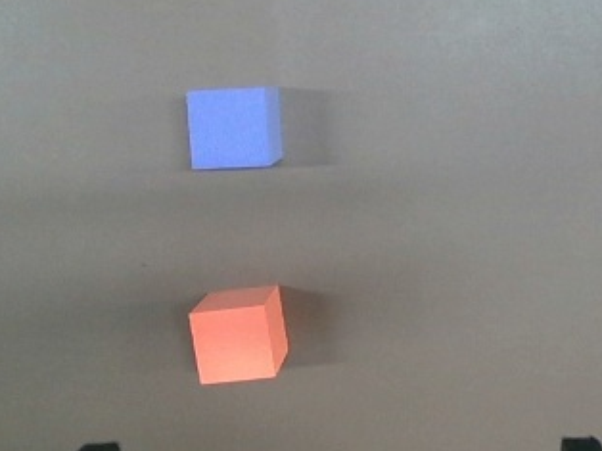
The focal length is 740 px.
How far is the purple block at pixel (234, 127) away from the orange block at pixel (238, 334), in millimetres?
164 mm
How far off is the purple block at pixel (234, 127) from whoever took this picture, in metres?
0.56 m
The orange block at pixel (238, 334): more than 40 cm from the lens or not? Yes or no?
yes
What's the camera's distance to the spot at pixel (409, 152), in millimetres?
614 mm
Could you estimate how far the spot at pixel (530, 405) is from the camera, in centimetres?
64 cm
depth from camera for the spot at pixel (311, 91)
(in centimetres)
62 cm
